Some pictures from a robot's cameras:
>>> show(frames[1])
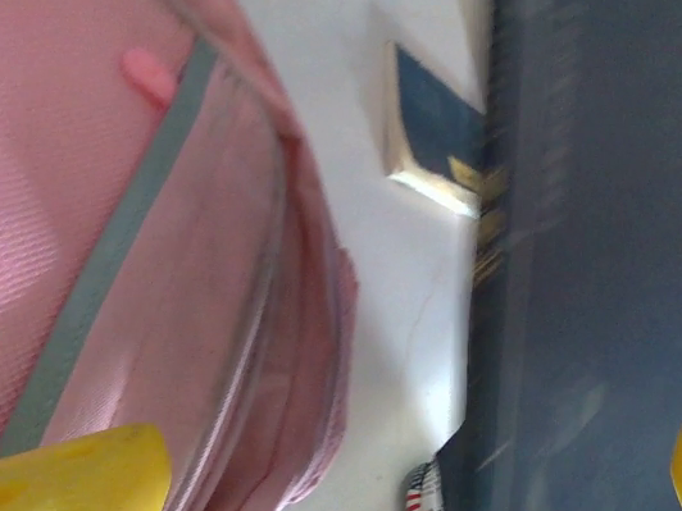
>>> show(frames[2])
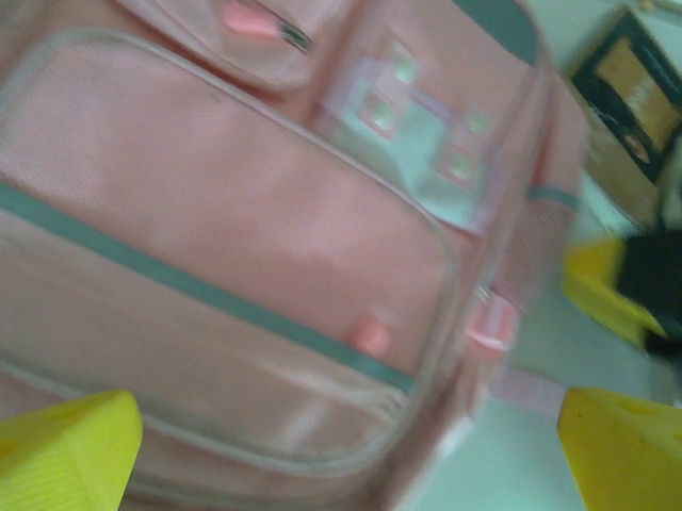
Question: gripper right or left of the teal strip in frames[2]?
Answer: Left.

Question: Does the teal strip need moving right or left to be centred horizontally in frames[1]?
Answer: Right.

